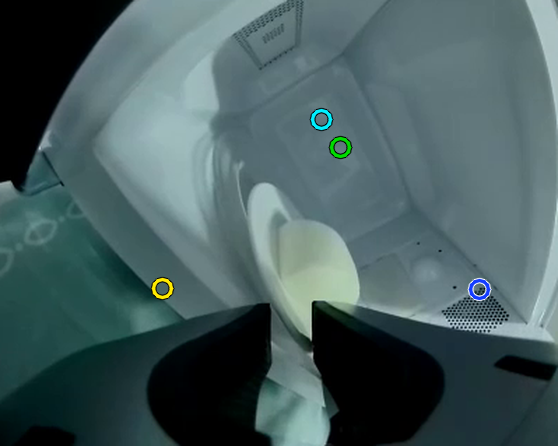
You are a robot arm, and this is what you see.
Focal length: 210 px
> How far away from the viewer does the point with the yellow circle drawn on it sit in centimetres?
9.7 cm.
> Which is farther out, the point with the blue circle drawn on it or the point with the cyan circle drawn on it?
The point with the cyan circle drawn on it.
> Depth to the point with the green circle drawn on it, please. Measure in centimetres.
31.6 cm.
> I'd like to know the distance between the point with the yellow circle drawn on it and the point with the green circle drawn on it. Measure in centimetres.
30.9 cm.
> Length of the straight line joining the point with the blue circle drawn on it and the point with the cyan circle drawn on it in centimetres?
30.9 cm.
